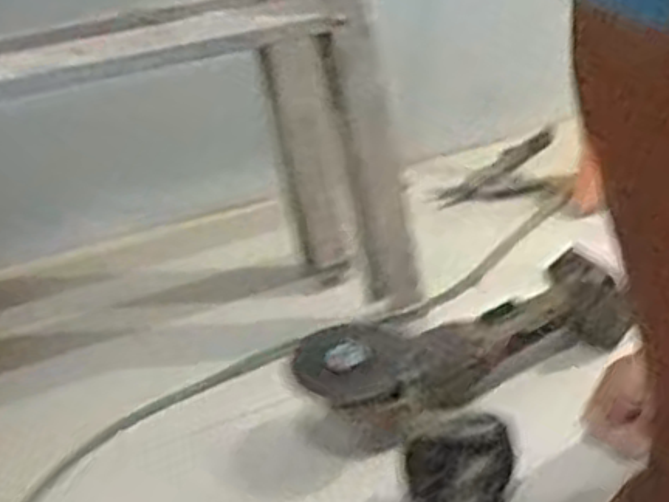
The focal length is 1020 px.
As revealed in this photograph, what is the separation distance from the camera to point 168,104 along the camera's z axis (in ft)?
4.84

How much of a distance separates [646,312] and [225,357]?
59.7 centimetres

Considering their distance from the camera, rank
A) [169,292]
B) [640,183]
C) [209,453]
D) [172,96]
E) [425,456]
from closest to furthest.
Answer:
1. [640,183]
2. [425,456]
3. [209,453]
4. [169,292]
5. [172,96]

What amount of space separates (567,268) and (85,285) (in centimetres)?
52.7

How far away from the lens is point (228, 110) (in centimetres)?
150.9

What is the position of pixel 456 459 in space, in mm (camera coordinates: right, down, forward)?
(93, 159, 773)

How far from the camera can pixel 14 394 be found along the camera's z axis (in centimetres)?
96.0

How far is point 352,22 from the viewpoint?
86.8 cm

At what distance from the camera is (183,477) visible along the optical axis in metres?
0.87

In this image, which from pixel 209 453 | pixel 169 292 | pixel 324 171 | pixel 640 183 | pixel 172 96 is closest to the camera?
pixel 640 183

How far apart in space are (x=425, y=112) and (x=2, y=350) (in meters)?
0.58

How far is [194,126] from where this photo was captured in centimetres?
149.7

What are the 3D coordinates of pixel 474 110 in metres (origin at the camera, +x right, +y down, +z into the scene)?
(0.182, -0.182, 1.328)

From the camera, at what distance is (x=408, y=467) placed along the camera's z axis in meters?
0.78

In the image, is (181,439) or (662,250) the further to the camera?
(181,439)

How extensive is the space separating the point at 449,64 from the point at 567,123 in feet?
0.59

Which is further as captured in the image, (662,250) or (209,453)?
(209,453)

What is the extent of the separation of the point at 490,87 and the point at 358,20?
0.50 metres

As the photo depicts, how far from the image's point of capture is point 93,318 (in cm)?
109.7

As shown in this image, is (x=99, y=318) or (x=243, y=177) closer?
(x=99, y=318)

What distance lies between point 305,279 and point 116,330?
20.0 centimetres

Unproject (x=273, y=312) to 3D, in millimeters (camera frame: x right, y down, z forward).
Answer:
(-62, 63, 1064)

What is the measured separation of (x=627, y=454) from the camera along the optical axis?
84.9 centimetres
